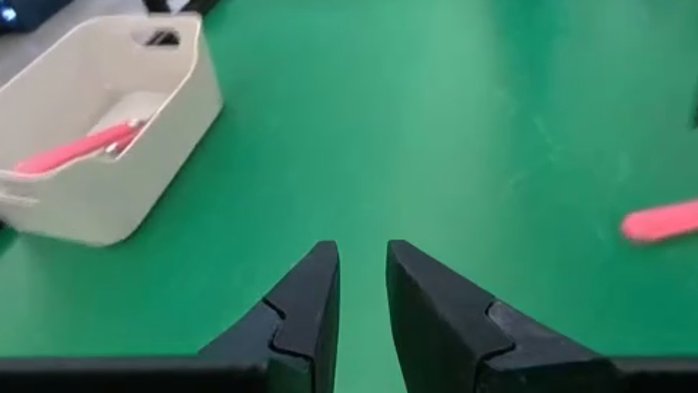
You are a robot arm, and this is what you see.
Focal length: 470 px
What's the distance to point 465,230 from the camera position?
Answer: 30.0 centimeters
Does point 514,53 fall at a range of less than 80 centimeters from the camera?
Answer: yep
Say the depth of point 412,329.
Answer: 8.7 centimeters
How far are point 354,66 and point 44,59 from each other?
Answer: 27.2 centimeters
